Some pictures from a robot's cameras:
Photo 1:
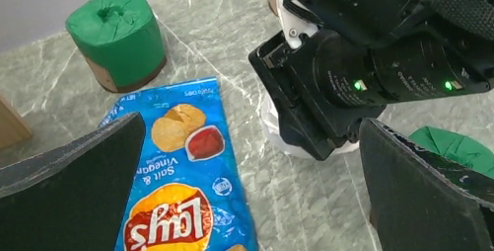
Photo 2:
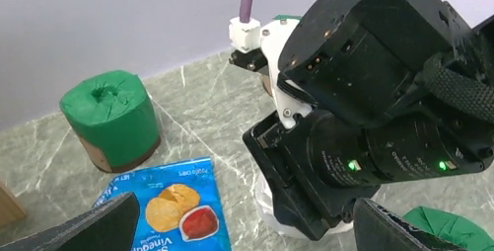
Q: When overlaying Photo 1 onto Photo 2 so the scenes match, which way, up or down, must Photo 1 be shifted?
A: down
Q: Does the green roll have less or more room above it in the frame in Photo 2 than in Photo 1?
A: more
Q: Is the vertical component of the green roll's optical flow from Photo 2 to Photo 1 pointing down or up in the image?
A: up
